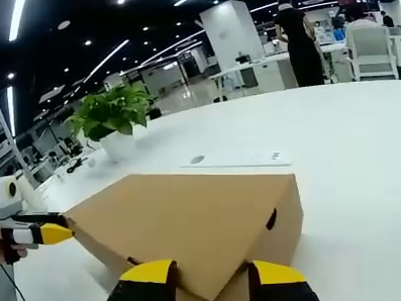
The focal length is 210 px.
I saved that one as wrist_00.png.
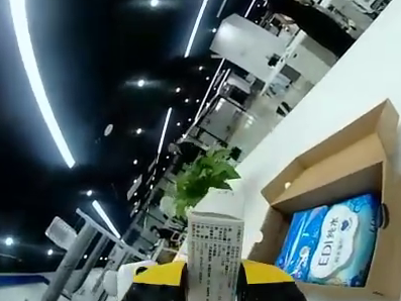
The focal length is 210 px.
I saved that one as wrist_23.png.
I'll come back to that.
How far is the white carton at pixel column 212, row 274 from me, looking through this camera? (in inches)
It's 3.7 in away.
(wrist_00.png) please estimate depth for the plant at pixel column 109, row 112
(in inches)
Looks like 29.8 in.
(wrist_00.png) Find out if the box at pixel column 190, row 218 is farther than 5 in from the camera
Yes.
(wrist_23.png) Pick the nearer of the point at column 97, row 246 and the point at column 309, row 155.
It's the point at column 309, row 155.
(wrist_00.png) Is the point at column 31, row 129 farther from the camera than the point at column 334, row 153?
Yes.
